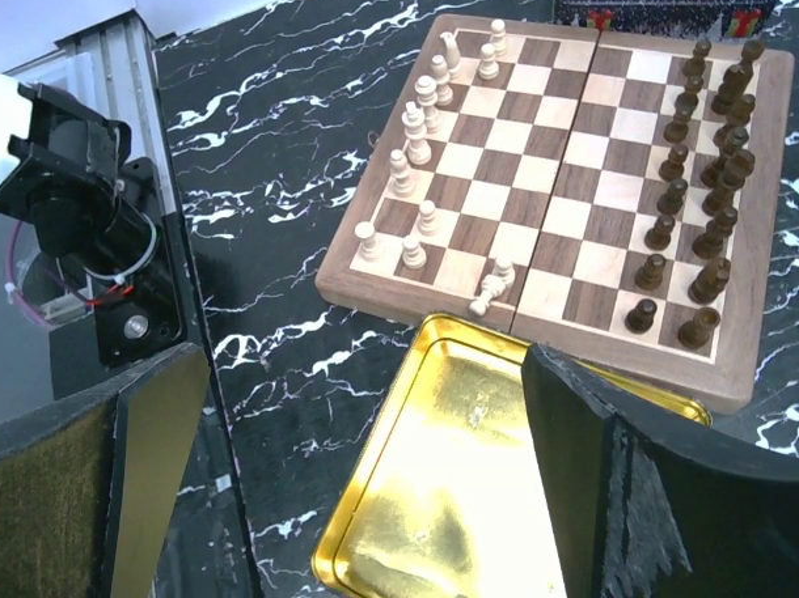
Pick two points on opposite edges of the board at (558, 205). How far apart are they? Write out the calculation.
Physical size ≈ 28.7 cm
Endpoints: (360, 179), (771, 234)
Size in pixels = sqrt((771 - 360)^2 + (234 - 179)^2) = 415 px
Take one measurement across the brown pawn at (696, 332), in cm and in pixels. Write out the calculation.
Physical size ≈ 2.9 cm
Endpoints: (683, 345), (717, 312)
Size in pixels = sqrt((717 - 683)^2 + (345 - 312)^2) = 47 px
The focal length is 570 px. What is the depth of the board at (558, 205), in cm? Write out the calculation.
Depth = focal length * physical size / size in pixels = 570 * 28.7 / 415 = 39.4 cm
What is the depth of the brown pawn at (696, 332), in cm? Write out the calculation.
Depth = focal length * physical size / size in pixels = 570 * 2.9 / 47 = 35.2 cm
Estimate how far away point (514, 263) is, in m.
0.390
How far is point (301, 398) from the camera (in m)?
0.399
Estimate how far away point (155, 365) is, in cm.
12.3
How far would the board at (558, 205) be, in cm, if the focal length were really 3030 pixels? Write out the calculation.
Depth = focal length * physical size / size in pixels = 3030 * 28.7 / 415 = 209.5 cm
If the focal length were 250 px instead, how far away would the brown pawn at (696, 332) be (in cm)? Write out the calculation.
Depth = focal length * physical size / size in pixels = 250 * 2.9 / 47 = 15.4 cm
